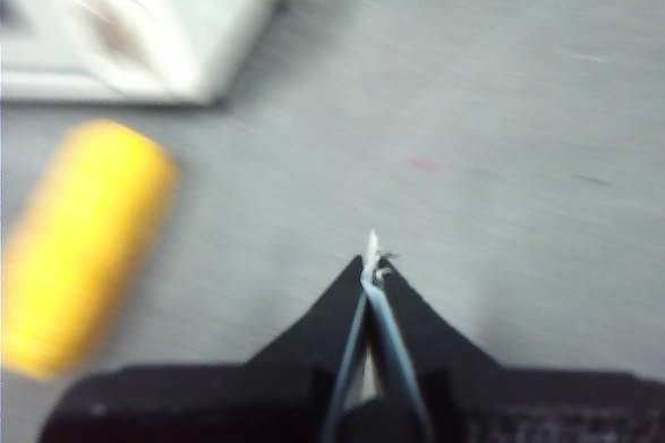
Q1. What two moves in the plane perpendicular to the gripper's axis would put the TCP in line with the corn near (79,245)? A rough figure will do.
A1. Go 0.13 m left and 0.04 m down.

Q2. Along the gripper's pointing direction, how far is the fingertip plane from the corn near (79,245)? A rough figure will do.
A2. 0.09 m ahead.

